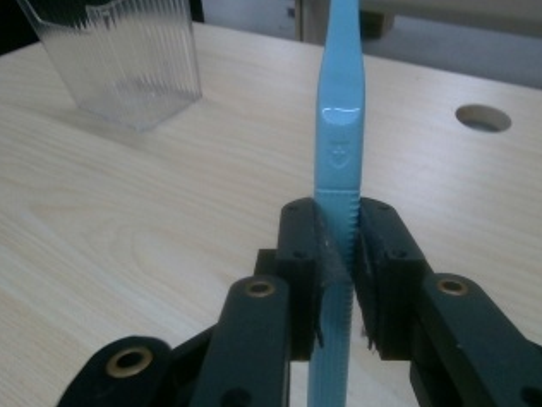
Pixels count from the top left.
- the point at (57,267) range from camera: 242 millimetres
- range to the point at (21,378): 193 millimetres
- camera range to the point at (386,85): 388 millimetres
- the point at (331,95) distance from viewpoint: 78 millimetres
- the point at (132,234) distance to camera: 257 millimetres
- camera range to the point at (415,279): 70 millimetres
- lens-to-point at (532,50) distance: 1903 millimetres
